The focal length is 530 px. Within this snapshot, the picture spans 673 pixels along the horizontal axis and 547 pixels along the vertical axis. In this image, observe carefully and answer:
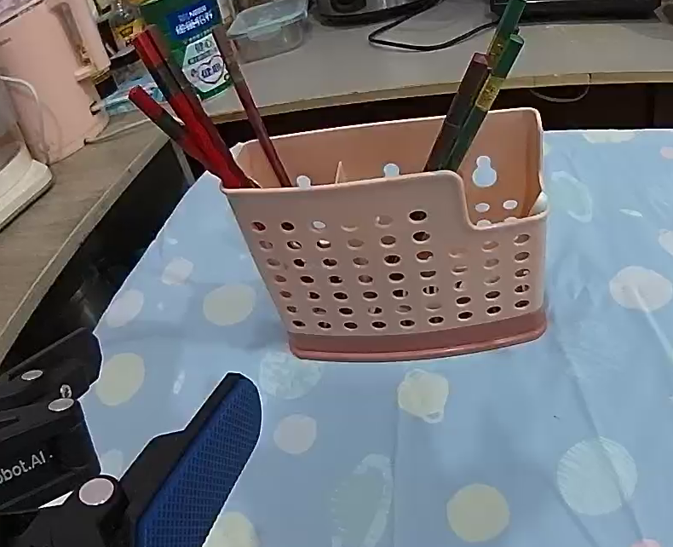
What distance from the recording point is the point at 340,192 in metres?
0.28

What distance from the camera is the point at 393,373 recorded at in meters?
0.35

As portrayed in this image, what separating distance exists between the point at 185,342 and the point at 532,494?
11.39 inches

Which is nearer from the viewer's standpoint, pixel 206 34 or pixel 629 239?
pixel 629 239

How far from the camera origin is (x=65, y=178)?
0.68 meters

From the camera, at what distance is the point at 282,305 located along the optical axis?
35.6cm

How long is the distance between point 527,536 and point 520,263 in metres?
0.16

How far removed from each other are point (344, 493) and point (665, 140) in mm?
464

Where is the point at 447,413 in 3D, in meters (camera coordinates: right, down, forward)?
(0.066, 0.088, 0.317)

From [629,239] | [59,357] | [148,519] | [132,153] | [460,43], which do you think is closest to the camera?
[148,519]

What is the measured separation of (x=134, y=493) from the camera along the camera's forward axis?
82 mm

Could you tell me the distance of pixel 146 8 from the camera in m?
0.71

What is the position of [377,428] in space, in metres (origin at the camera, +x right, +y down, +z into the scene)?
(0.023, 0.098, 0.325)

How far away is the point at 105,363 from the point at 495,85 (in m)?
0.39

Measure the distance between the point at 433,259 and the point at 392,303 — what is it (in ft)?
0.14

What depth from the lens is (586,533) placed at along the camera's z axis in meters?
0.23

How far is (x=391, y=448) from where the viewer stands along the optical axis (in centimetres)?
31.1

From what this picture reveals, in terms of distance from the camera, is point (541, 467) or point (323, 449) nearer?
point (541, 467)

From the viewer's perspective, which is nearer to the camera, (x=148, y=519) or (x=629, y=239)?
(x=148, y=519)

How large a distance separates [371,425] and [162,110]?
0.729 feet

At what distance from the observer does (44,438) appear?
10.9 centimetres

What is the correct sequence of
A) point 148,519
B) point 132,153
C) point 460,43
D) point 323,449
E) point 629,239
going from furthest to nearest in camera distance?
point 460,43, point 132,153, point 629,239, point 323,449, point 148,519

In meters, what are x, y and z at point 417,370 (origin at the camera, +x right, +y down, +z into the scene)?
(0.052, 0.065, 0.348)
